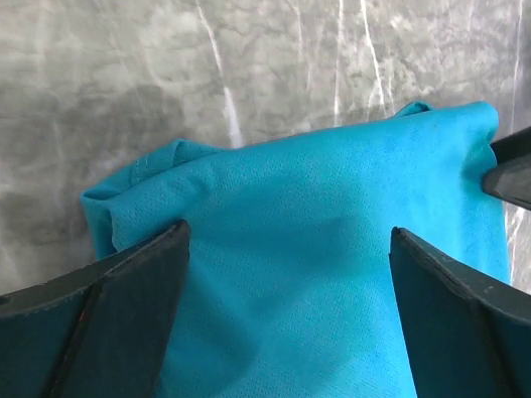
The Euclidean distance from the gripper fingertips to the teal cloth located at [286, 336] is 5.1 cm.
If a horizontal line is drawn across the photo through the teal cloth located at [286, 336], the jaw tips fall above it.
